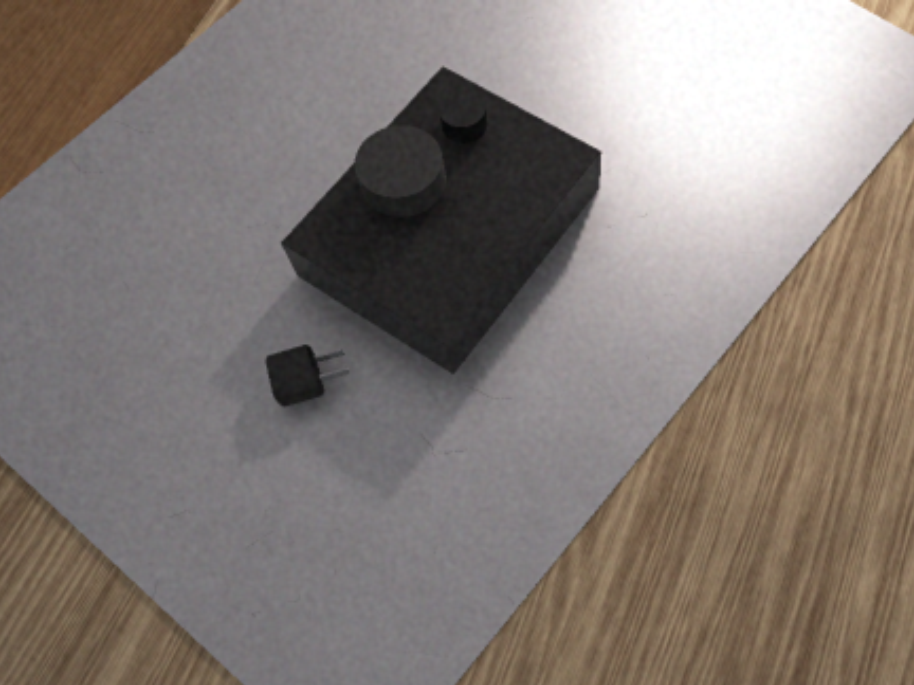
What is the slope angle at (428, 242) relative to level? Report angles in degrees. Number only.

0

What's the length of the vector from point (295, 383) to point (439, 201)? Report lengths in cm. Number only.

13.4

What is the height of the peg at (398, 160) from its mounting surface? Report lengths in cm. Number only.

2.0

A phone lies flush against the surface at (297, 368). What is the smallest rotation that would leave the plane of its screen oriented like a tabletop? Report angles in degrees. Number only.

0

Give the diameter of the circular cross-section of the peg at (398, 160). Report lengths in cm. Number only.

5.0

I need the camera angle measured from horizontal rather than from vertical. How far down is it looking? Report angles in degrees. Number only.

63

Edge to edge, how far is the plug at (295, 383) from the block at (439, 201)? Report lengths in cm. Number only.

2.6

